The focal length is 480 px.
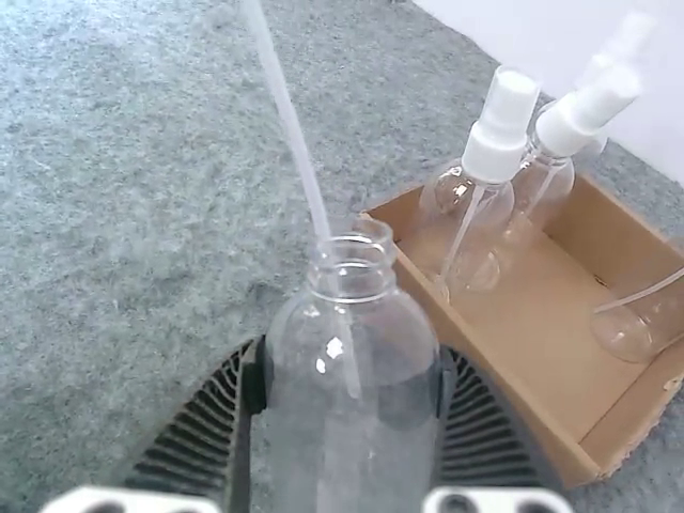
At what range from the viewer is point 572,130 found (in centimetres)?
21.3

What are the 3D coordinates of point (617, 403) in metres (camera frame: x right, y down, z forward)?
(0.153, 0.084, 0.279)

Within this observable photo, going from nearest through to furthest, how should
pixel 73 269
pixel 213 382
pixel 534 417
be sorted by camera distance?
pixel 213 382 < pixel 534 417 < pixel 73 269

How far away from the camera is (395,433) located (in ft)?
0.40

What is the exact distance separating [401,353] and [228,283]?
0.18 m

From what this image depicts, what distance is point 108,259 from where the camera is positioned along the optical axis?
0.894 feet

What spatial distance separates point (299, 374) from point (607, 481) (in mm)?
218

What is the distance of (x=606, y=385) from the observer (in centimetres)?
29.0

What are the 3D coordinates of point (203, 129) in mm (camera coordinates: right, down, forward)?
(-107, -92, 348)

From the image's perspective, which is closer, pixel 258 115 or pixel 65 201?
pixel 65 201

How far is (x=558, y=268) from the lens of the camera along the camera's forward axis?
0.34 m

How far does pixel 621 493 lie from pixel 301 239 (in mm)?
226

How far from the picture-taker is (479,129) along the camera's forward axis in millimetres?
195

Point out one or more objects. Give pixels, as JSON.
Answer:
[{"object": "clear bottle", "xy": [348, 353]}]

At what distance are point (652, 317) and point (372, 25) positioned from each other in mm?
367

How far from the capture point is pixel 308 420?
12.4 centimetres

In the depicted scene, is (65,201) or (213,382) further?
(65,201)

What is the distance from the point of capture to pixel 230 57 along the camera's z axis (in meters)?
0.41
